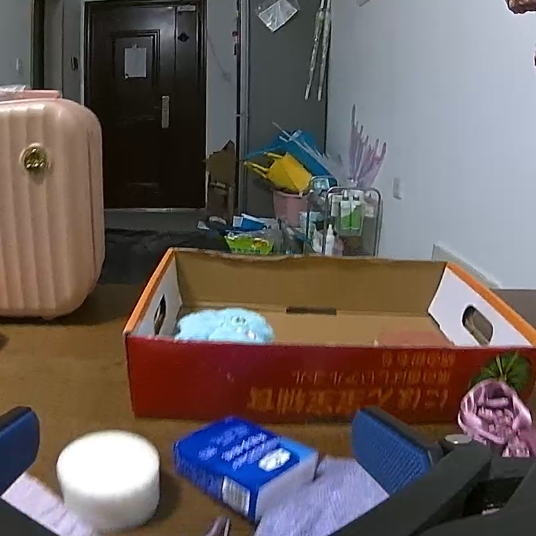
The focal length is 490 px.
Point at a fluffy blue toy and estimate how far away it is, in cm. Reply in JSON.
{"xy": [223, 326], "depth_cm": 42.7}
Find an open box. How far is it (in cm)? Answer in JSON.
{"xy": [332, 378], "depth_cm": 33.2}
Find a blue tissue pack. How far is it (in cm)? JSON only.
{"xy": [244, 463], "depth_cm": 26.8}
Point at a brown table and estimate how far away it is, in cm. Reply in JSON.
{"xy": [69, 371], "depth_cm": 42.8}
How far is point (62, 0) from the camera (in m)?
3.552
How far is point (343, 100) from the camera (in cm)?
248.1
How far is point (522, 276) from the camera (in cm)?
100.5
